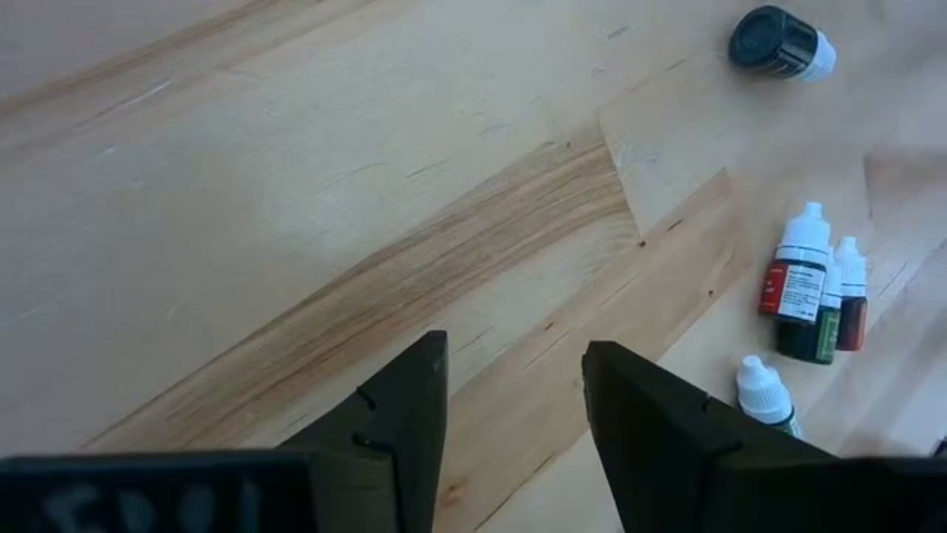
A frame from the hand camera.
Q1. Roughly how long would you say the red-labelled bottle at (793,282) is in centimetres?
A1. 4.9

